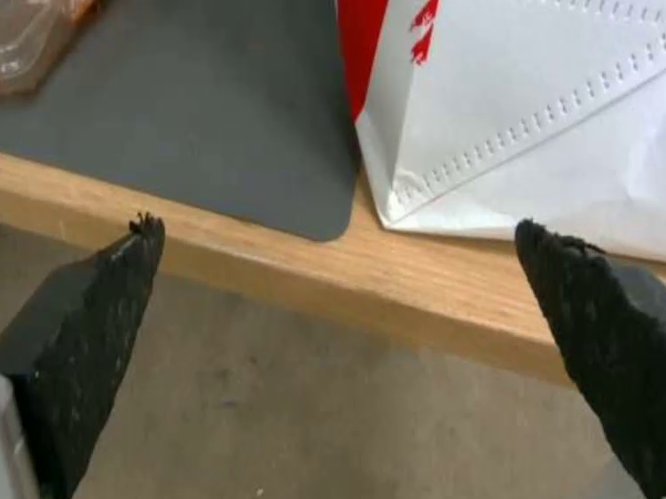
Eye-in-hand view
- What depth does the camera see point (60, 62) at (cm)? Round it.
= 26
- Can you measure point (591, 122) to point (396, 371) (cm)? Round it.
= 90
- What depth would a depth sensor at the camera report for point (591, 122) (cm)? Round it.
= 19
